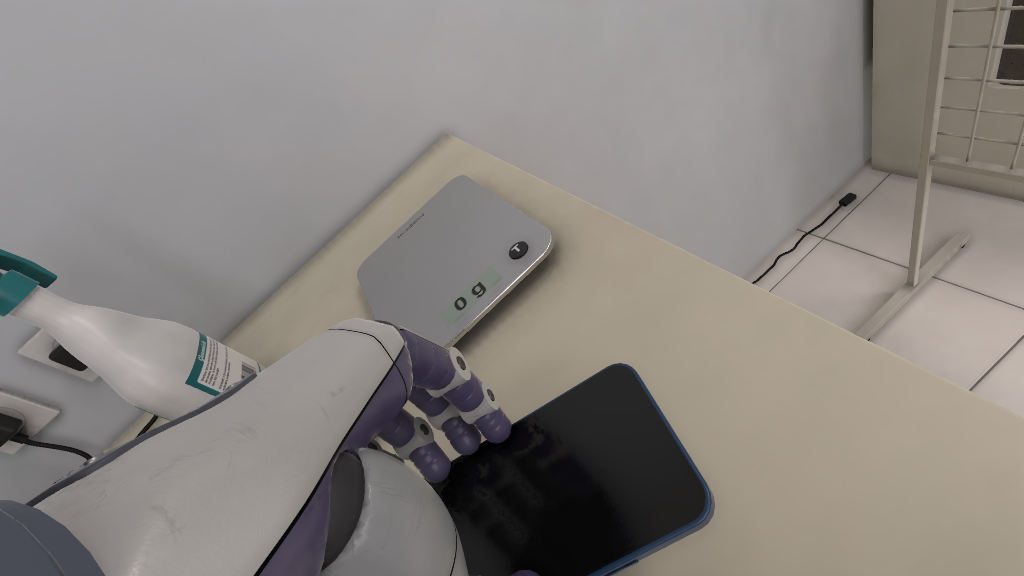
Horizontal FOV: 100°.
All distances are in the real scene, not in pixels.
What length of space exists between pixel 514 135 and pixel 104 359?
1.911ft

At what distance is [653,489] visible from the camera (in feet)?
0.518

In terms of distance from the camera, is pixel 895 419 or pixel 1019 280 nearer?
pixel 895 419

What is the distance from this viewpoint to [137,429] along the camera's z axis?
0.614m

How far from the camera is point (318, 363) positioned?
0.104m

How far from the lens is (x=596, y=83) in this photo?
0.740 metres

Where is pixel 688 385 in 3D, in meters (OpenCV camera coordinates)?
(0.096, 0.053, 0.236)

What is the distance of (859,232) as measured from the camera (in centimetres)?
113.8

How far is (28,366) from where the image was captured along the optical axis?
55.1 centimetres

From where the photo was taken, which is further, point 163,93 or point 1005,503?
point 163,93

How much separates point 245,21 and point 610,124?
567mm

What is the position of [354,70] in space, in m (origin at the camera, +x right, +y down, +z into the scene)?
(-0.207, -0.286, 0.569)

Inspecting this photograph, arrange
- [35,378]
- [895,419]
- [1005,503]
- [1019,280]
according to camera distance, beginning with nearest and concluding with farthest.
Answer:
1. [1005,503]
2. [895,419]
3. [35,378]
4. [1019,280]

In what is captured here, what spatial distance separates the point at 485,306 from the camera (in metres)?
0.338

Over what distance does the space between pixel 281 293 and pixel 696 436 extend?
596 millimetres

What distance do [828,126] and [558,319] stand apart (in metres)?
1.171

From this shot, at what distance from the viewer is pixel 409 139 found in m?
0.640

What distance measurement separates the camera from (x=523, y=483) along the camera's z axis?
0.186 meters

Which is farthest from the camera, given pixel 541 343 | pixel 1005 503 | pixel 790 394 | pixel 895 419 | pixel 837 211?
pixel 837 211

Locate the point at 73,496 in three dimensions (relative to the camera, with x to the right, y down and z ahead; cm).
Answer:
(-6.2, 3.0, 6.2)

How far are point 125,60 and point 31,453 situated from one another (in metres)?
0.548

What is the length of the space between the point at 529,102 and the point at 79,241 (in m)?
0.625
